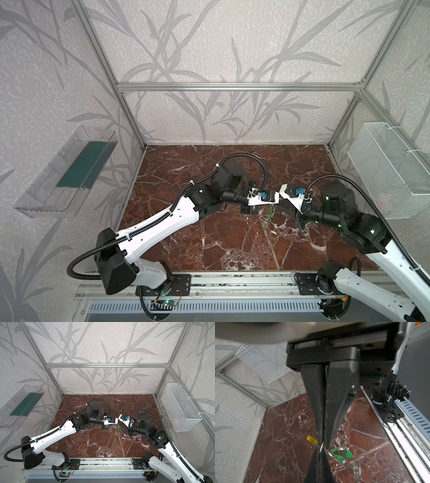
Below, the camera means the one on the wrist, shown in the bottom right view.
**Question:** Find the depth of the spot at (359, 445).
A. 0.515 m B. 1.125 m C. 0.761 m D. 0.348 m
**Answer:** D. 0.348 m

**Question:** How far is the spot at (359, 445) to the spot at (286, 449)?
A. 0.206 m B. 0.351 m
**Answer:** B. 0.351 m

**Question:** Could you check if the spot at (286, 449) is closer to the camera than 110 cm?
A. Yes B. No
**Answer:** A. Yes

